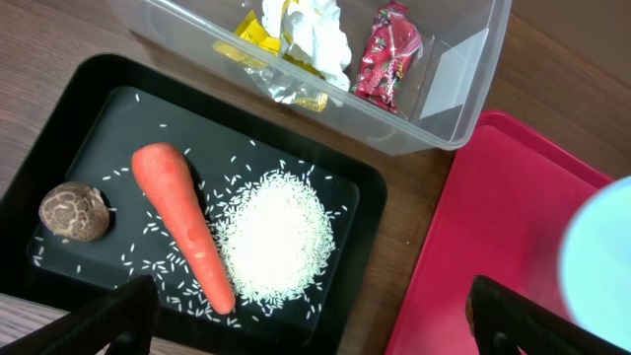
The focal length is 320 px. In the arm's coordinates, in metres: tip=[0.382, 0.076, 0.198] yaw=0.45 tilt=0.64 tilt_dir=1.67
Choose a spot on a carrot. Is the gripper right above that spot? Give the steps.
Carrot: at (159, 163)
Going straight down, the gripper lands at: (259, 245)
Offset right in the picture ≈ -0.081 m
Offset up in the picture ≈ 0.065 m
Picture right, in the arm's axes = (cos(yaw), sin(yaw)) = (cos(0.45), sin(0.45)) = (0.900, 0.435)
Picture up, in the arm's axes = (-sin(yaw), cos(yaw)) = (-0.435, 0.900)
Move = offset right * picture right + offset up * picture up = -0.081 * (0.900, 0.435) + 0.065 * (-0.435, 0.900) = (-0.101, 0.023) m
New position = tip + move = (0.382, 0.076) + (-0.101, 0.023) = (0.281, 0.099) m
Length of the move = sqrt((-0.101)^2 + 0.023^2) = 0.104 m
Lined up (within 0.02 m)? 0.104 >= 0.02, so no
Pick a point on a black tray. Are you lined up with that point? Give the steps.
Black tray: at (121, 100)
Going straight down, the gripper lands at: (259, 245)
Offset right in the picture ≈ -0.123 m
Offset up in the picture ≈ 0.125 m
Picture right, in the arm's axes = (cos(yaw), sin(yaw)) = (cos(0.45), sin(0.45)) = (0.900, 0.435)
Picture up, in the arm's axes = (-sin(yaw), cos(yaw)) = (-0.435, 0.900)
Move = offset right * picture right + offset up * picture up = -0.123 * (0.900, 0.435) + 0.125 * (-0.435, 0.900) = (-0.165, 0.059) m
New position = tip + move = (0.382, 0.076) + (-0.165, 0.059) = (0.217, 0.135) m
Length of the move = sqrt((-0.165)^2 + 0.059^2) = 0.175 m
Lined up (within 0.02 m)? 0.175 >= 0.02, so no
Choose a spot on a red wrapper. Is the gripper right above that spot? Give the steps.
Red wrapper: at (395, 37)
Going straight down, the gripper lands at: (259, 245)
Offset right in the picture ≈ 0.127 m
Offset up in the picture ≈ 0.205 m
Picture right, in the arm's axes = (cos(yaw), sin(yaw)) = (cos(0.45), sin(0.45)) = (0.900, 0.435)
Picture up, in the arm's axes = (-sin(yaw), cos(yaw)) = (-0.435, 0.900)
Move = offset right * picture right + offset up * picture up = 0.127 * (0.900, 0.435) + 0.205 * (-0.435, 0.900) = (0.025, 0.240) m
New position = tip + move = (0.382, 0.076) + (0.025, 0.240) = (0.407, 0.316) m
Length of the move = sqrt(0.025^2 + 0.240^2) = 0.241 m
Lined up (within 0.02 m)? 0.241 >= 0.02, so no
